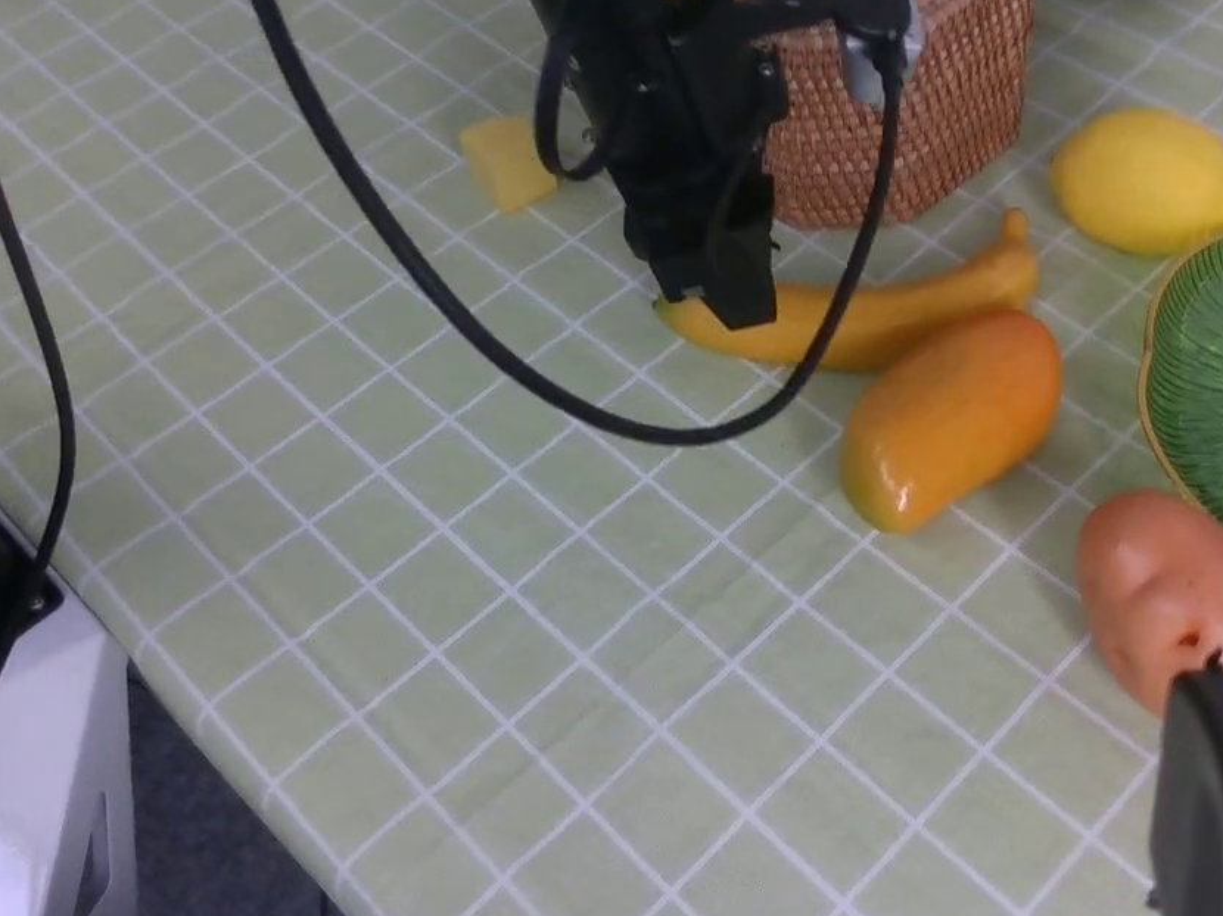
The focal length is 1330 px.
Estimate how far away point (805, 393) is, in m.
0.621
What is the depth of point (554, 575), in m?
0.574
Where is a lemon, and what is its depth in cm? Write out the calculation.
Position in the image: (1148, 190)
Endpoints: (1130, 109), (1159, 254)
Size in the image = √((1159 - 1130)² + (254 - 109)²) = 148 px
Actual size ≈ 7.0 cm
Depth = focal length · actual size / size in the image = 1330 · 7.0 / 148 = 62.9 cm
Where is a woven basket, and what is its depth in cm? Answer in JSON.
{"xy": [964, 92], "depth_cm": 63.5}
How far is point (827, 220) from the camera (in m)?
0.675
